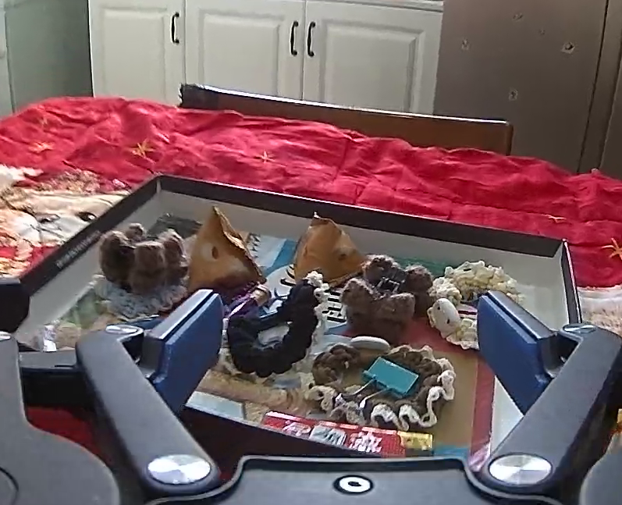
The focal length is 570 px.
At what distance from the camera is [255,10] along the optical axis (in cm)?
178.4

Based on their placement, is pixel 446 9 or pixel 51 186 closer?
pixel 51 186

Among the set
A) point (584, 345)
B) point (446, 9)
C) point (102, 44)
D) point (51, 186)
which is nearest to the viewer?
point (584, 345)

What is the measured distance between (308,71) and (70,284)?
62.52 inches

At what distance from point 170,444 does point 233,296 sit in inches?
11.95

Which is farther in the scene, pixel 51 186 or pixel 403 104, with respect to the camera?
pixel 403 104

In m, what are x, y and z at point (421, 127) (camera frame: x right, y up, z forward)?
(0.136, 0.153, 0.697)

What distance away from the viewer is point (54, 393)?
0.088m

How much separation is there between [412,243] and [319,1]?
1.508 metres

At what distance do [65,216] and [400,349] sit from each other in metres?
0.306

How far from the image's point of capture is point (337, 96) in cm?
183.3

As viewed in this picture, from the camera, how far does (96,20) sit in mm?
1999

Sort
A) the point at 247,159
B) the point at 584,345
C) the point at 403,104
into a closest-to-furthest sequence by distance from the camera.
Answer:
the point at 584,345 < the point at 247,159 < the point at 403,104

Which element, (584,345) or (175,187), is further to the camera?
(175,187)

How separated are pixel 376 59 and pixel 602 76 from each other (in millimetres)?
743

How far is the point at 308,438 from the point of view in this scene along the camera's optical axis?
23.7 cm

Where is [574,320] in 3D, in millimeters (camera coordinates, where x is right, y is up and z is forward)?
(151, -44, 313)

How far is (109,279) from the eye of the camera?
354 millimetres

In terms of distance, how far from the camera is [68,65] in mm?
2146

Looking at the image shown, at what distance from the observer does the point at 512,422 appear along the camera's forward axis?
285mm

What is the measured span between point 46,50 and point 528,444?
2.400 meters

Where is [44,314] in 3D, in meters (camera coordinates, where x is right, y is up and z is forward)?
(-0.169, -0.044, 0.343)

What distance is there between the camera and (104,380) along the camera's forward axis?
0.081 meters
